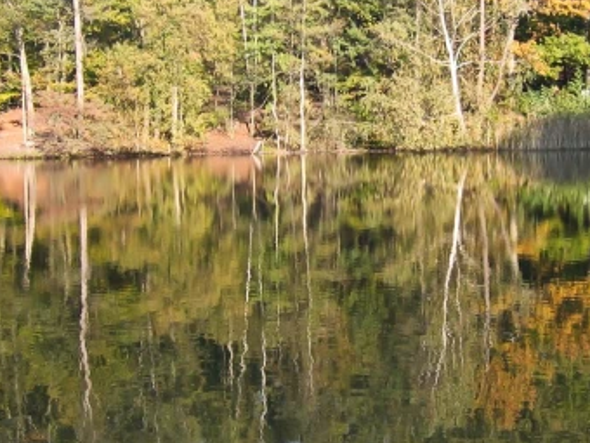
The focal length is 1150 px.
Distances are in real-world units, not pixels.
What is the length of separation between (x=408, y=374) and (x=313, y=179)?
71.2ft

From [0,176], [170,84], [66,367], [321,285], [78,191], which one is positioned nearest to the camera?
[66,367]

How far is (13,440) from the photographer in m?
8.88

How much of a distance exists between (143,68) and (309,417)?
3592 cm

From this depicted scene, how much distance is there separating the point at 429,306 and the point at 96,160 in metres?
32.3

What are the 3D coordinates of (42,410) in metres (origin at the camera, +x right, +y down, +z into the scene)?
(-2.03, 1.52, 9.60)

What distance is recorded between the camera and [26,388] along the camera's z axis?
10.3 m

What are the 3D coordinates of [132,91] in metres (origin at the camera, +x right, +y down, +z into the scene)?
(-6.08, -4.90, 43.51)

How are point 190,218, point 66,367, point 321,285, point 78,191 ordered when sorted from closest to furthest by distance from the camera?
1. point 66,367
2. point 321,285
3. point 190,218
4. point 78,191

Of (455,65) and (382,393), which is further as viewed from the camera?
(455,65)

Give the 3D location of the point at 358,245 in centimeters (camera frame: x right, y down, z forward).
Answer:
(100, 38, 1811)

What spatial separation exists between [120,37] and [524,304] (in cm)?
3939

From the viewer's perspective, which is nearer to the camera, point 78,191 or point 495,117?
point 78,191

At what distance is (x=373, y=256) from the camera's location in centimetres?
1692

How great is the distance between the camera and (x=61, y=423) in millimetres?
9236

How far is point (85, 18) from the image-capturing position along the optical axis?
46688mm

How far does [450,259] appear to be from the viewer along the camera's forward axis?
53.9ft

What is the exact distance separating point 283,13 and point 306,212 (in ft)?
76.3

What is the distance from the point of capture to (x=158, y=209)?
973 inches

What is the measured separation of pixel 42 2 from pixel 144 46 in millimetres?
4379

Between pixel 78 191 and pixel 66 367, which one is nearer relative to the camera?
pixel 66 367

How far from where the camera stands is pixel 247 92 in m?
47.8

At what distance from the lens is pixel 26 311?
13.7 meters
